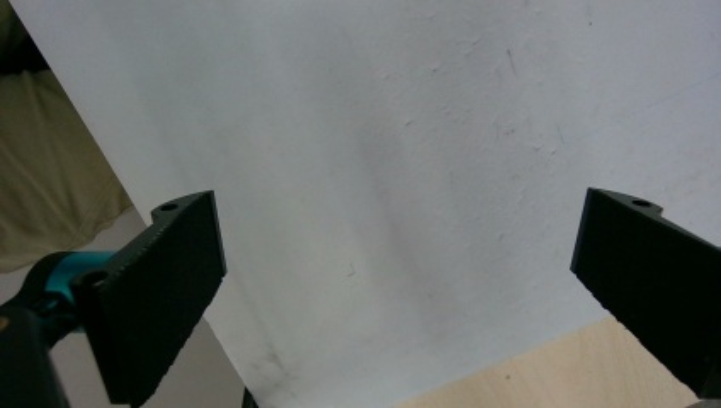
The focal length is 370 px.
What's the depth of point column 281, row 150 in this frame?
21.7cm
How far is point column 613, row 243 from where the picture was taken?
8.6cm
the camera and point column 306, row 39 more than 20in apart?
No
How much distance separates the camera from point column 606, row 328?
25.1cm
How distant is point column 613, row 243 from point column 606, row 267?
0.6cm
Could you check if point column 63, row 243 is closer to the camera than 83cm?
Yes
